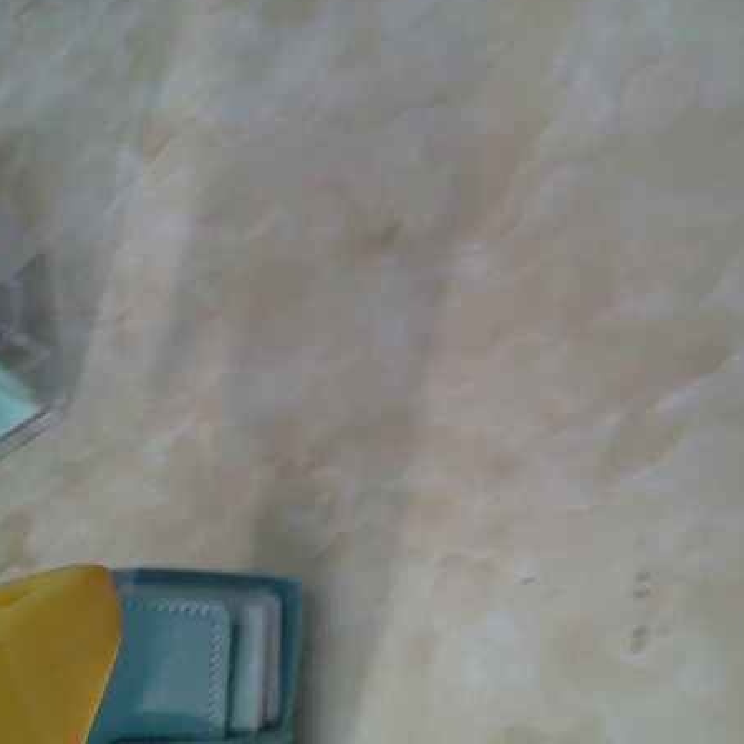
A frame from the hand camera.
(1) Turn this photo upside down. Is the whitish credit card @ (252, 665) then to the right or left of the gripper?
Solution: Right.
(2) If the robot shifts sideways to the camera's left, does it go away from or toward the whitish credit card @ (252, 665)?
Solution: Toward.
